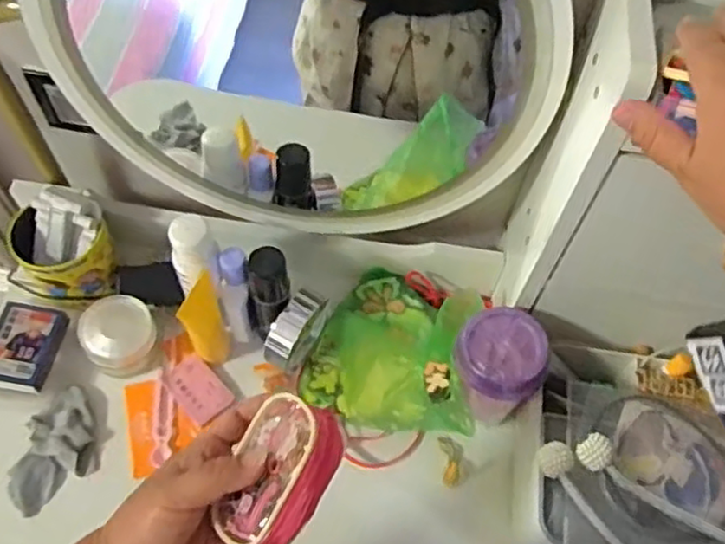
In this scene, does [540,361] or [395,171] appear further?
[395,171]

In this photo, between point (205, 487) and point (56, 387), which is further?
point (56, 387)

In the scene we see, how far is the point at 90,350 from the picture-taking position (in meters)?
0.651

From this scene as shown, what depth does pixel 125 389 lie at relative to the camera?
2.202ft

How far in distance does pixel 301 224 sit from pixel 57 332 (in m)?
0.260

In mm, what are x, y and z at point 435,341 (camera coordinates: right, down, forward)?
(64, 61, 589)

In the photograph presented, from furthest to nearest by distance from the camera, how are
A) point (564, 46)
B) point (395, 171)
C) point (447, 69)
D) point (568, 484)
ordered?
1. point (447, 69)
2. point (395, 171)
3. point (568, 484)
4. point (564, 46)

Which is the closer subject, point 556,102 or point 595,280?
point 556,102

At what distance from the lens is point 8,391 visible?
654mm

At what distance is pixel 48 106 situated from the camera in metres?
0.671

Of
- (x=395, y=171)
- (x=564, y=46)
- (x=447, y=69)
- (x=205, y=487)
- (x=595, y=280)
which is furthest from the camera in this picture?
(x=447, y=69)

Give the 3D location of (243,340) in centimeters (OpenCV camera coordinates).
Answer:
(-12.4, 7.2, 71.0)

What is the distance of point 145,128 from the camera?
2.797ft

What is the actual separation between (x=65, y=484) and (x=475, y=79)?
0.692 meters

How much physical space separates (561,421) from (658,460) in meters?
0.083

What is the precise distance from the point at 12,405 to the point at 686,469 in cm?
61.1

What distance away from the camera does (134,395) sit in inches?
26.31

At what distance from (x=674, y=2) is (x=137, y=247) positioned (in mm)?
556

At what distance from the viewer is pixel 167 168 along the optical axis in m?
0.616

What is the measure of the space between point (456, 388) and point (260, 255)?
21.0 centimetres

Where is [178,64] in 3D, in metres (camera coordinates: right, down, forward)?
(-0.375, -0.424, 1.386)

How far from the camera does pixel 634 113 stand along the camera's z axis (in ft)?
1.116

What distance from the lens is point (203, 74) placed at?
5.096 feet
